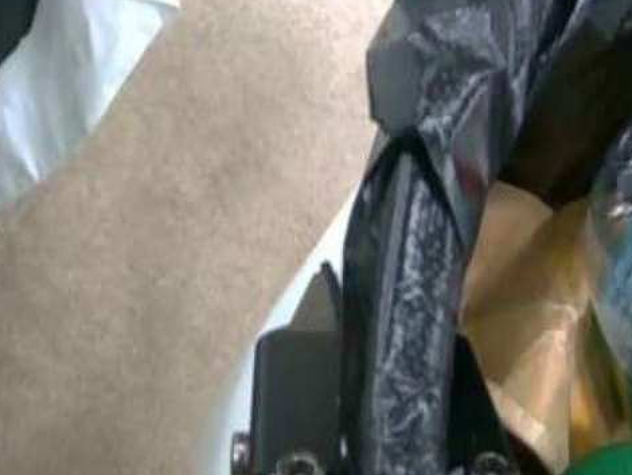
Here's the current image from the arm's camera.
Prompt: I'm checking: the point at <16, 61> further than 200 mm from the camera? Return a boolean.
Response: true

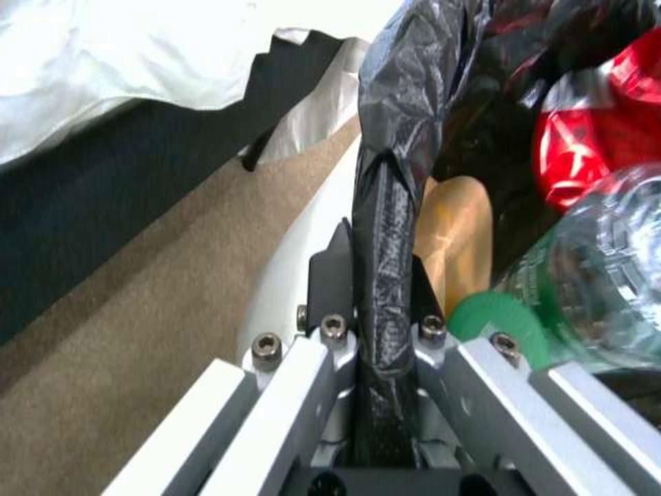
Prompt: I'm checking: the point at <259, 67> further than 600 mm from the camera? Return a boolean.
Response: false

